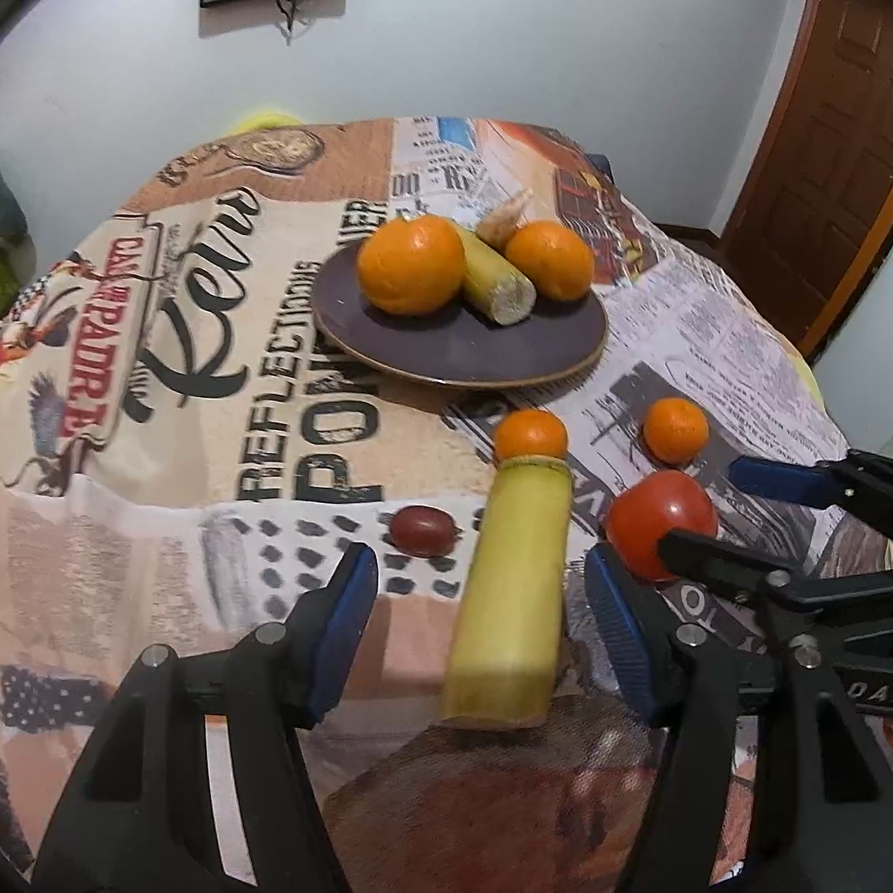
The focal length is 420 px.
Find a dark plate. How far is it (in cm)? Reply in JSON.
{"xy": [453, 345], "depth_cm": 24.3}
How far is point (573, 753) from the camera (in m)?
0.118
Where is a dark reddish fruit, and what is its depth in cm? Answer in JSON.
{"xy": [422, 532], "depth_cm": 16.4}
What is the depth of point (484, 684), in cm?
11.3
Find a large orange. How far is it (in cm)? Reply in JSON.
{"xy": [411, 264], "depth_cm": 21.6}
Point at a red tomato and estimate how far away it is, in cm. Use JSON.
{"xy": [667, 500], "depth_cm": 15.6}
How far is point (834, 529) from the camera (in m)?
0.209
